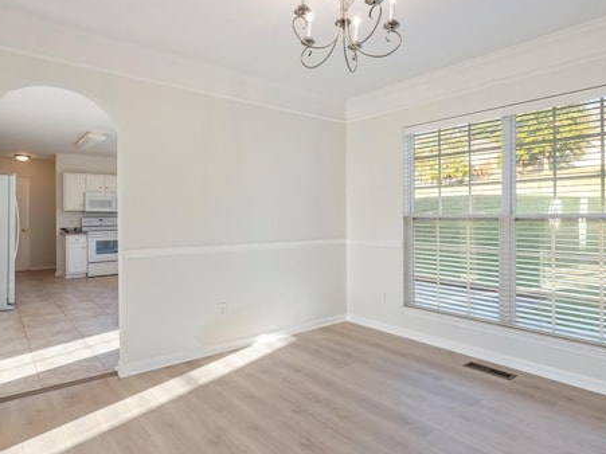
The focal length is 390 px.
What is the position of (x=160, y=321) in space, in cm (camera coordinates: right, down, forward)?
(-121, 80, 323)

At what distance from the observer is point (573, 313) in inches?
130

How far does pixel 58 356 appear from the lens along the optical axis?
335cm

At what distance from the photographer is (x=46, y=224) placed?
8457mm

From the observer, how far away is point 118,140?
2981mm

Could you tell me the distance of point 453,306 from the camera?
399cm

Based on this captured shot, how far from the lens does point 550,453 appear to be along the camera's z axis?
2.34m

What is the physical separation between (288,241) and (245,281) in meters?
0.68

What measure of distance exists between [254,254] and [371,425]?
192cm

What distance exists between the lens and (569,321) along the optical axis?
131 inches

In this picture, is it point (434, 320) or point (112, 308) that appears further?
point (112, 308)

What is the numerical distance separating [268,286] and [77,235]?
213 inches

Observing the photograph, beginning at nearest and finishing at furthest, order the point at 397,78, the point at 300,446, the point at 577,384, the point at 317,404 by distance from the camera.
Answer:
the point at 300,446 < the point at 317,404 < the point at 577,384 < the point at 397,78

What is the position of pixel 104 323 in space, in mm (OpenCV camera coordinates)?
(-2355, 1134, 4445)

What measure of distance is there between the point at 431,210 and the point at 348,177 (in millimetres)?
1078

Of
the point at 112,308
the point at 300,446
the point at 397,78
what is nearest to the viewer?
the point at 300,446

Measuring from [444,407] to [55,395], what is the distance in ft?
8.82

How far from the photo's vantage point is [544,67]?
3.32 metres

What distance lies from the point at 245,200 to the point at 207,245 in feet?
1.96

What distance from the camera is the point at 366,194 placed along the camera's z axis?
4.62 meters

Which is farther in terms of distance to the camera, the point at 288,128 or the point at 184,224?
the point at 288,128

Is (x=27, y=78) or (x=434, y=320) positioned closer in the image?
(x=27, y=78)

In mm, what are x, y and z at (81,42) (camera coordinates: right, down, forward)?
(-1661, -1383, 2732)
